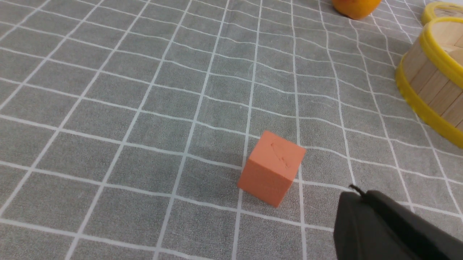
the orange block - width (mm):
34
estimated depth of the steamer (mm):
359
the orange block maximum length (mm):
48
